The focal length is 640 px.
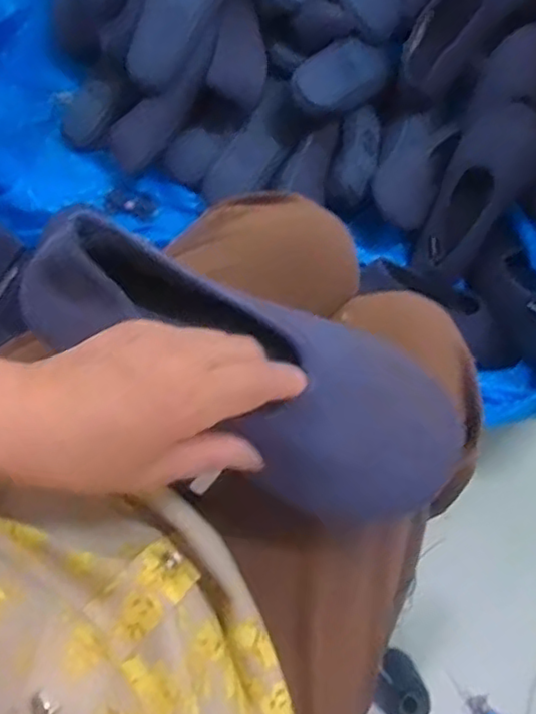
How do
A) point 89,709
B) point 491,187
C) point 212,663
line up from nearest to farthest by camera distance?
point 89,709
point 212,663
point 491,187

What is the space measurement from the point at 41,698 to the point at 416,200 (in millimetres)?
812

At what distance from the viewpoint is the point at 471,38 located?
2.801 ft

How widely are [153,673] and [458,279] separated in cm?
70.0

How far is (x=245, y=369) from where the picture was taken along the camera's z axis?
0.302m

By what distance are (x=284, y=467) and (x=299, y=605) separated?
97 millimetres

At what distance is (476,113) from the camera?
856mm

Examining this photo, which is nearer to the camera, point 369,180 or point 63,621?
point 63,621

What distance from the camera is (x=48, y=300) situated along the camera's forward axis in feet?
1.179

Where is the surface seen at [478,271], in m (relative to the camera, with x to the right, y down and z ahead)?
(0.282, -0.116, 0.874)

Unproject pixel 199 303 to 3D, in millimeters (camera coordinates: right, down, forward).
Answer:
(-43, -33, 396)

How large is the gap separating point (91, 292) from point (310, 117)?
62.3 centimetres

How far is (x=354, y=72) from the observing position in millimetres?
877

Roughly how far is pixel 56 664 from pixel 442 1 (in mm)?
893

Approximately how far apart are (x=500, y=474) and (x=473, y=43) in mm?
589

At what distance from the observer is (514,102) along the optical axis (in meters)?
0.799

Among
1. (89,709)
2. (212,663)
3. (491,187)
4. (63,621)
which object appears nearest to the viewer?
(89,709)

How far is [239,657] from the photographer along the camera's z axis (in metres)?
0.352

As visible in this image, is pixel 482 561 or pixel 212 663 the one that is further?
pixel 482 561

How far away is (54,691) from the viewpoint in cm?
24.6

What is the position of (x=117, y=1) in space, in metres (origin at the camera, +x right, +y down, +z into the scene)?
(-0.210, -0.498, 0.861)

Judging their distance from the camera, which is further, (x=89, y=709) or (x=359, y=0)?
(x=359, y=0)

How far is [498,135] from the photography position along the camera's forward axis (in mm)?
815
